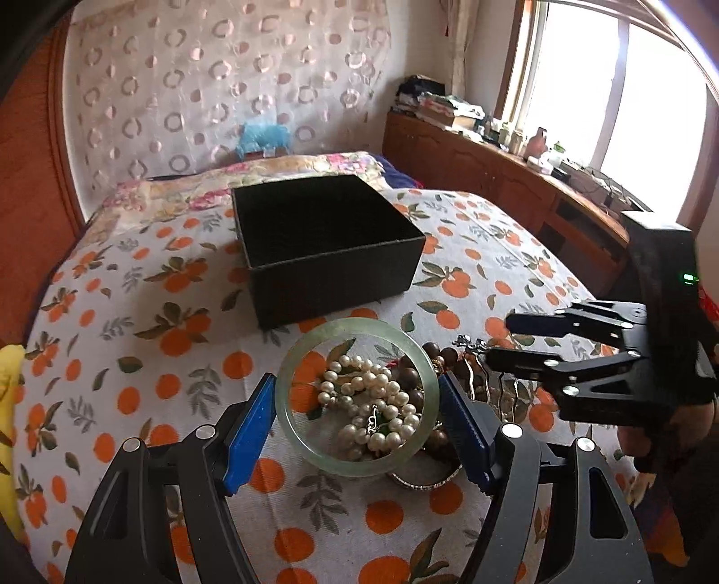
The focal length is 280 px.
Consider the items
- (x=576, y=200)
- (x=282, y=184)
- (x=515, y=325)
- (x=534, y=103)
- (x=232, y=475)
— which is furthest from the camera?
(x=534, y=103)

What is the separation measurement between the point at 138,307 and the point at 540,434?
1.113 ft

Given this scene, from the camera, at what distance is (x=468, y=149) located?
4.371ft

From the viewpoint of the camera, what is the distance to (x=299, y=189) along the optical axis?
24.9cm

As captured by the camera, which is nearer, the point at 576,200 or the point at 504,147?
the point at 576,200

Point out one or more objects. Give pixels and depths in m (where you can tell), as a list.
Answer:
- wooden cabinet [494, 175]: 1.245 m
- pale green jade bangle [287, 382]

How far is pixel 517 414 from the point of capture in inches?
6.57

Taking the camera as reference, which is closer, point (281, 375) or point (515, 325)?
point (281, 375)

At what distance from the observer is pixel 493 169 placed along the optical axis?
123.7 cm

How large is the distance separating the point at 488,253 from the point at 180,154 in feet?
6.68

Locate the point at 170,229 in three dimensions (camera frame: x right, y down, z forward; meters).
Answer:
(-0.222, -0.090, 0.260)

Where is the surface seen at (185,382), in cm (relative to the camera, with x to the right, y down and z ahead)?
(-11.4, 5.0, 15.1)

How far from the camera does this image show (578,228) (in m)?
0.92

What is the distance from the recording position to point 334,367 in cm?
17.3

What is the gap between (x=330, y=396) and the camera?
0.16 metres

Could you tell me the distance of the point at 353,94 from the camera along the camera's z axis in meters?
1.62

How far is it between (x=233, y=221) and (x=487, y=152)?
57.77 inches

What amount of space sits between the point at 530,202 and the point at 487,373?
1.30m
